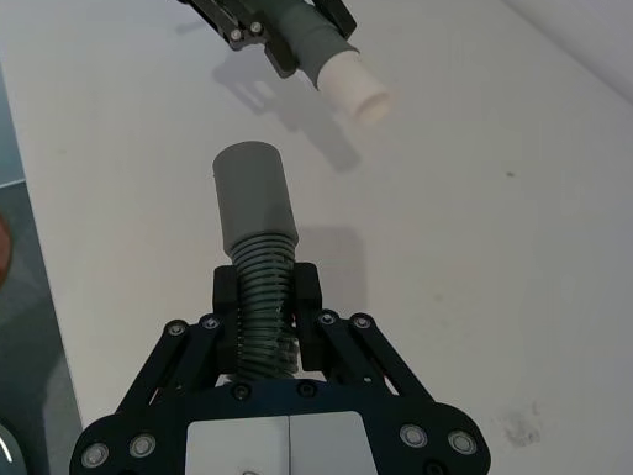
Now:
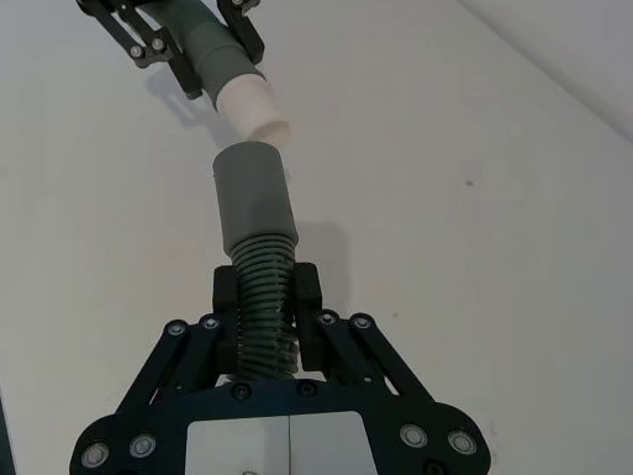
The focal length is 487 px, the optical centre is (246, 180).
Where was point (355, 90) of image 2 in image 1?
[396, 85]
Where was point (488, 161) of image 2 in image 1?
[526, 156]
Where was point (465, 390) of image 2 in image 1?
[503, 374]
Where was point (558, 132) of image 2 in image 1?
[598, 129]
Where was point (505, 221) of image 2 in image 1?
[543, 214]
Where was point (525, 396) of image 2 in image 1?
[562, 383]
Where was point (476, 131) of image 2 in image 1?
[515, 127]
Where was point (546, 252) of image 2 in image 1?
[584, 245]
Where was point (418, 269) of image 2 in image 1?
[457, 258]
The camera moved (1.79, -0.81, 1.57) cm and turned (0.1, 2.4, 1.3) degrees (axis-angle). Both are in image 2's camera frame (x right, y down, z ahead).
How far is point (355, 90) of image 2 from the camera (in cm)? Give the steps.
Same point in image 1: (396, 85)
Lens distortion: small
Corrected for the turn = (396, 85) rotated by (-0.1, -2.4, -1.3) degrees = (372, 84)
Disparity in x = 372 - 355 = 17 px
Pixels from centre = 372 - 246 = 126 px
Depth = (focal length · move right - pixels from centre · move ahead) / disparity = (487 · 1.79 - 126 · 1.57) / 17 = (871.73 - 197.82) / 17 = 673.91 / 17 = 39.6 cm
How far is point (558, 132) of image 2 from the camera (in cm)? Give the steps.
Same point in image 1: (598, 129)
Lens distortion: small
Corrected for the turn = (598, 129) rotated by (-0.1, -2.4, -1.3) degrees = (567, 124)
Disparity in x = 567 - 558 = 9 px, too small to triangulate
Depth by eye ≈ 38.9 cm
